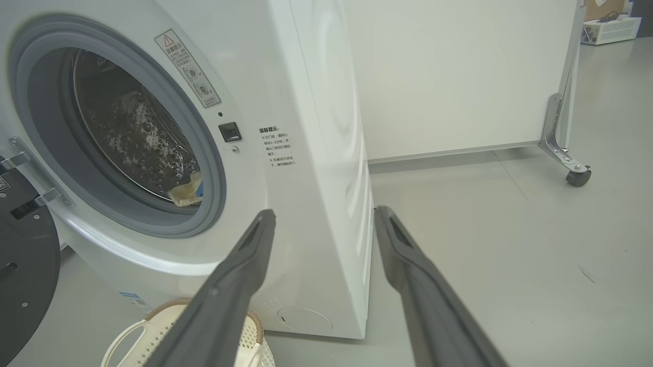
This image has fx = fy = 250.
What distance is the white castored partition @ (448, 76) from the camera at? Somewhere near 30.1in.
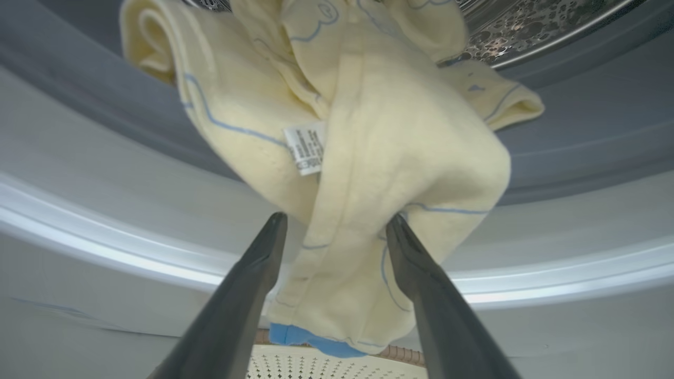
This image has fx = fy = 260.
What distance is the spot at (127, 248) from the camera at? Somewhere near 5.5in.
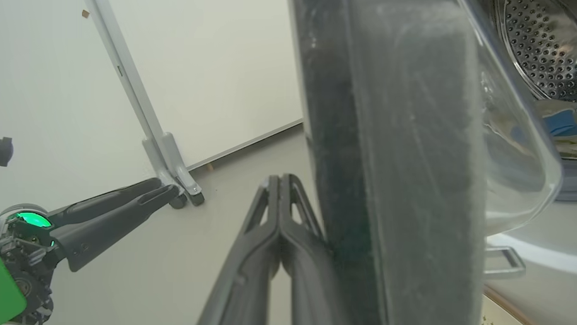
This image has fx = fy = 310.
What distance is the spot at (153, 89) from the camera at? Somewhere near 41.2in.
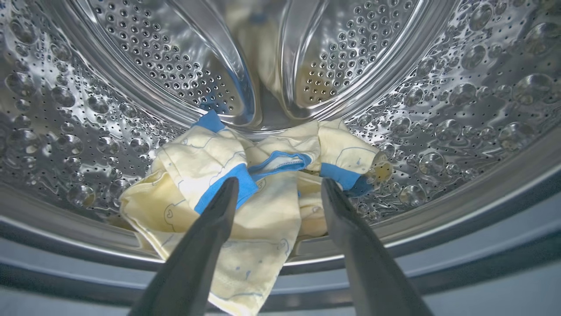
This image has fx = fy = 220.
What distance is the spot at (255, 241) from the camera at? Somewhere near 7.9in.
